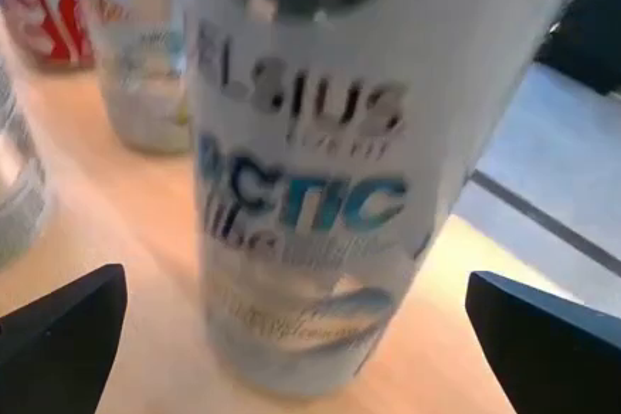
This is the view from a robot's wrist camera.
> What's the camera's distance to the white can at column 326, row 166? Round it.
3 inches.
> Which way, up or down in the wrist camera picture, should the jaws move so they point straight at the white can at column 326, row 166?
Up.
